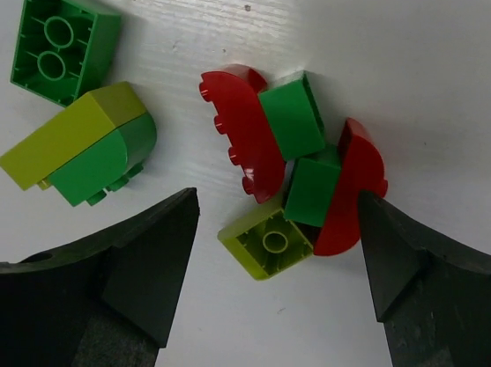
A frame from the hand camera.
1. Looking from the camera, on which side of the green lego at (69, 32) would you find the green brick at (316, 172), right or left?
right
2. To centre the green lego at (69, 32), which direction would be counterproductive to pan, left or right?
right
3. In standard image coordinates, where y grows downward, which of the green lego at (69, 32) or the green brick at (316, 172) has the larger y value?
the green brick
